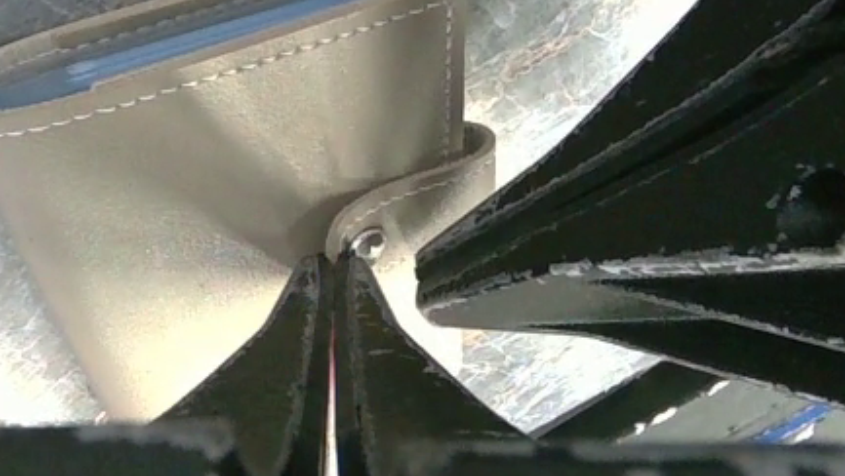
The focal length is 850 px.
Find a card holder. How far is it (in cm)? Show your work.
Location: (272, 143)
Edges: (25, 259), (462, 30)
Size in pixels = √((462 - 25)² + (259 - 30)²) = 493 px
Real size ≈ 7.8 cm
Depth = focal length × real size / size in pixels = 850 × 7.8 / 493 = 13.4 cm
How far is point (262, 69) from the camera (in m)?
0.125
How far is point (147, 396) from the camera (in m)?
0.160
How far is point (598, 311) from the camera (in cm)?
13.3
